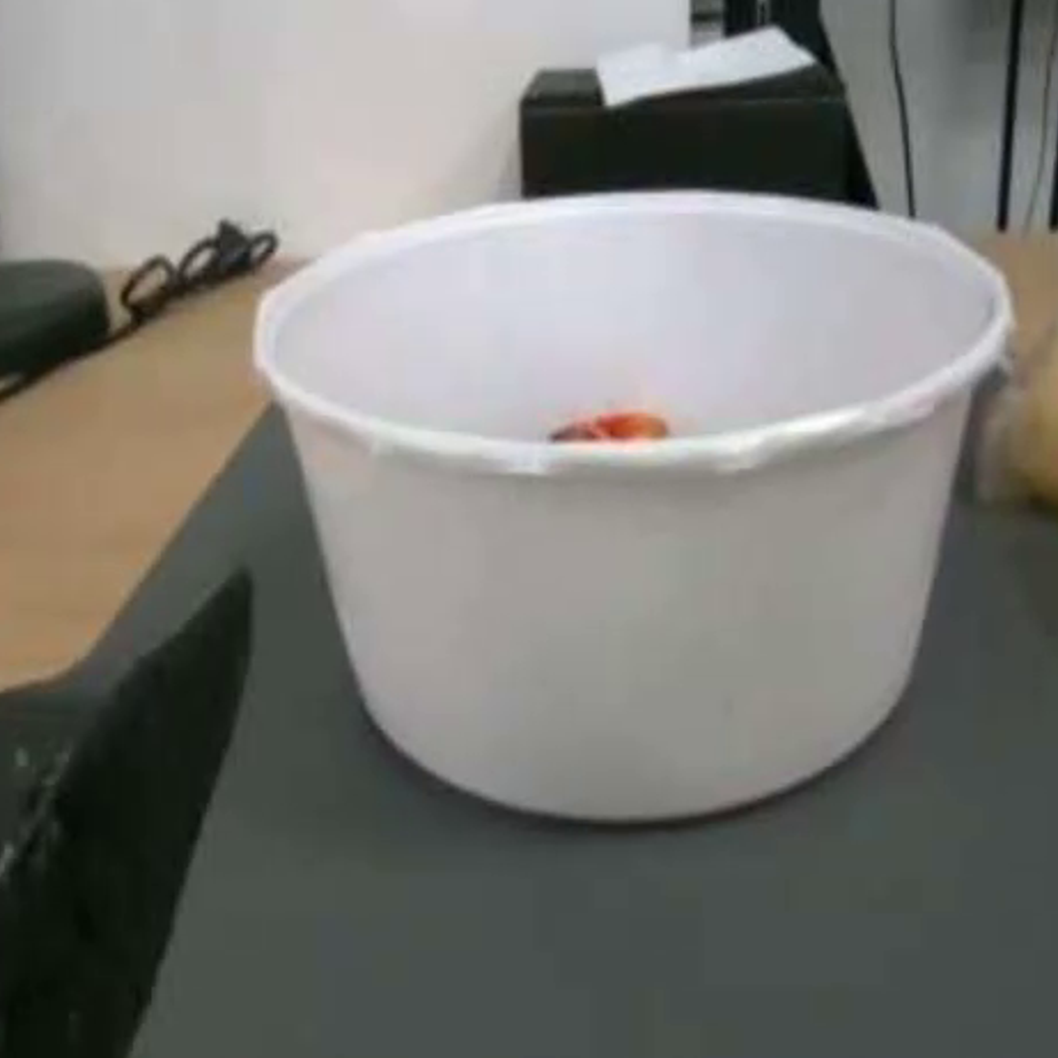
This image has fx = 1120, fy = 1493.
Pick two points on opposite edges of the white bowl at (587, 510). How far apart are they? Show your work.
Real span: about 17.0 cm
Edges: (317, 529), (952, 485)
Span in pixels = sqrt((952 - 317)^2 + (529 - 485)^2) = 637 px
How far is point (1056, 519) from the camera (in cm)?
43.2
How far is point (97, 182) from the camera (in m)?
0.831
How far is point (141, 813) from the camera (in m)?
0.099
